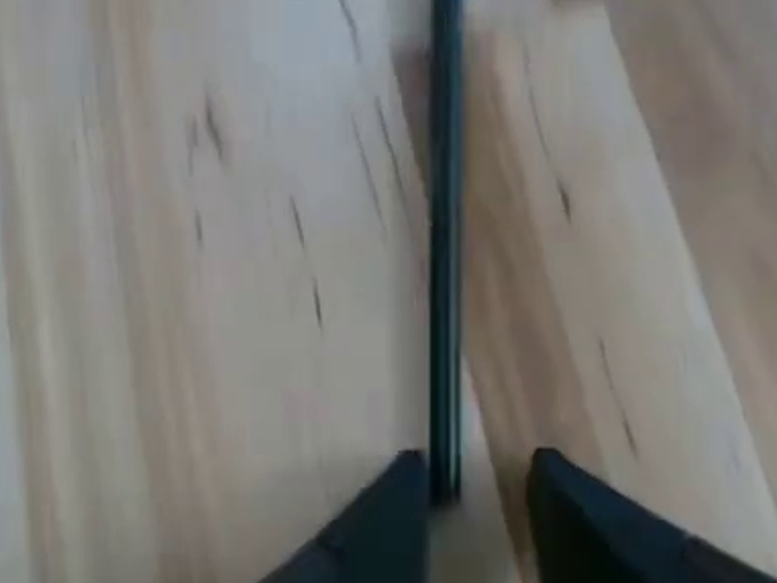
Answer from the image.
Q: sideways and vertical correction to aim the gripper at the thin dark brush handle seen at <445, 243> in meters? Answer in a sentence.
A: The offset is 0.007 m left and 0.035 m up.
Q: depth from camera for the thin dark brush handle seen at <445, 243>
[meters] Tell me briefly.
A: Estimated at 0.118 m.
